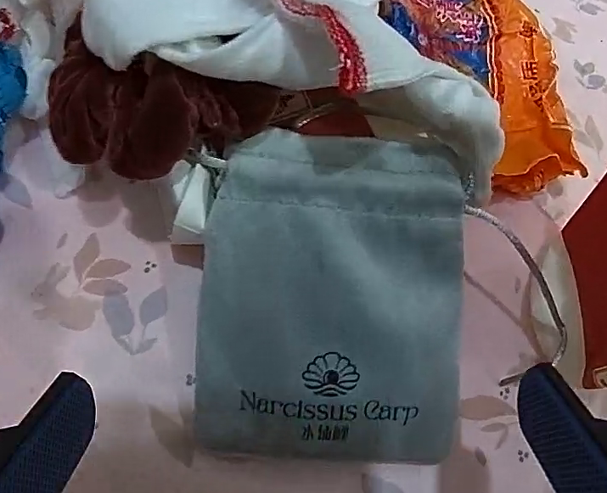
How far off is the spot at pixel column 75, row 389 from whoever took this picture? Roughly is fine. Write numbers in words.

ten centimetres

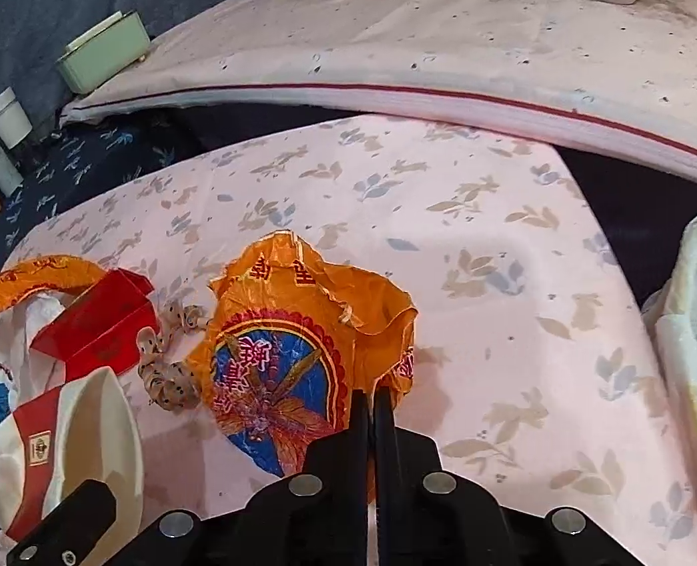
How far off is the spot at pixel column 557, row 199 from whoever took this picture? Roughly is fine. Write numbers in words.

twenty-four centimetres

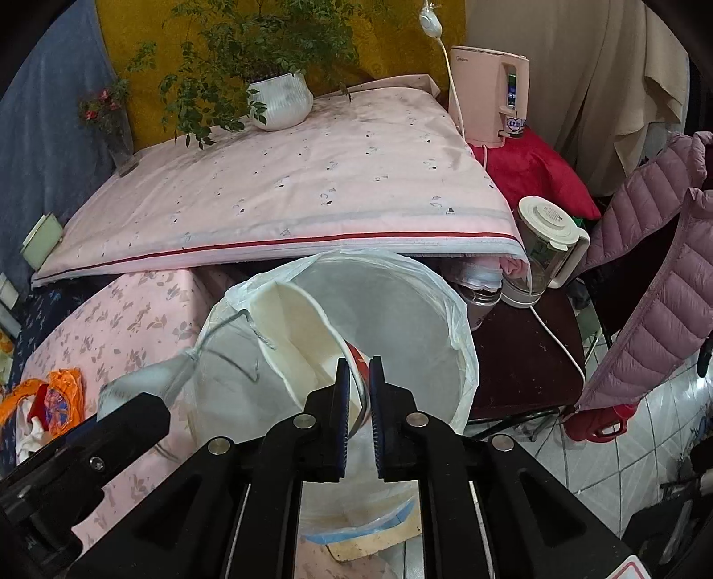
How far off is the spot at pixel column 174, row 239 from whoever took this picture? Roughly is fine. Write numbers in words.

thirty-one centimetres

